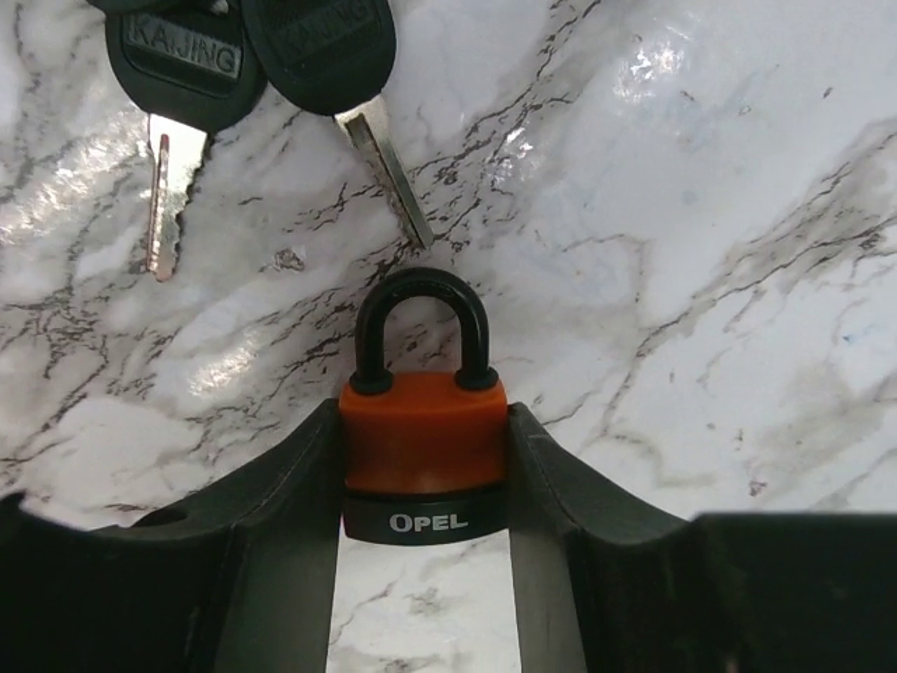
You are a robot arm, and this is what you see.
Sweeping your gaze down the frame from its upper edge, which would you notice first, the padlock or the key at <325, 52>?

The key

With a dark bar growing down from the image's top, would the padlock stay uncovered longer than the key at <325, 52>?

Yes

